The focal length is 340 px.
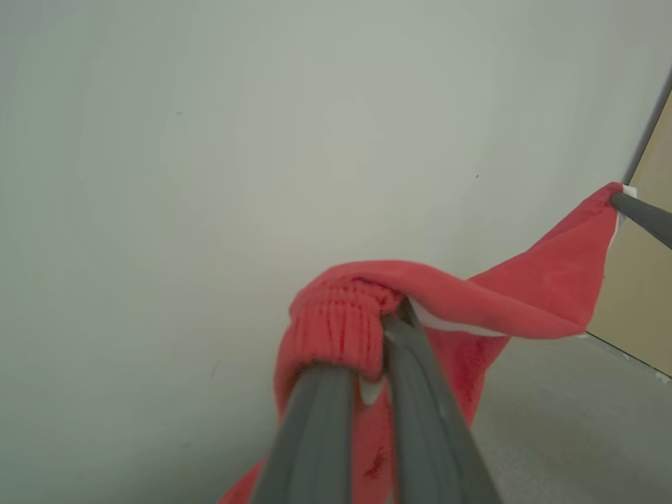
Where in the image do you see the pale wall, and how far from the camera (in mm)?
(187, 140), 244 mm

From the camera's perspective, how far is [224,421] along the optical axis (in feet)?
1.18

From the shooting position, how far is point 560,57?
19.28 inches

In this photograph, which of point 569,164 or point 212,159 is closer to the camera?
point 212,159

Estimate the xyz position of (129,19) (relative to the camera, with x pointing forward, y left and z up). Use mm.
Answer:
(200, 123, 139)

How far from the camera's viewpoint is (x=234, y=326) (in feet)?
1.07

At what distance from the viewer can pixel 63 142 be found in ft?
0.67

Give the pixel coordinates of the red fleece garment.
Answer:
[537, 287]

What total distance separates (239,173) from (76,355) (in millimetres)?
177

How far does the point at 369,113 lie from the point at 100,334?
0.29 meters

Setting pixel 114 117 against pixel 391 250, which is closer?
pixel 114 117

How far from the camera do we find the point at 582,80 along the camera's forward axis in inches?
21.49

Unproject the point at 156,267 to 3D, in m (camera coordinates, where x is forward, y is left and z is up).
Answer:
(0.263, 0.134, -0.012)

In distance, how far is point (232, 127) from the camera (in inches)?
10.17

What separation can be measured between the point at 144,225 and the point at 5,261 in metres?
0.08

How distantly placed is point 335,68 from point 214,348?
272 mm

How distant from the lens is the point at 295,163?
0.987ft

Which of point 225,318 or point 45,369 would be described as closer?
point 45,369

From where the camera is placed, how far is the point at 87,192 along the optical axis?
0.22m
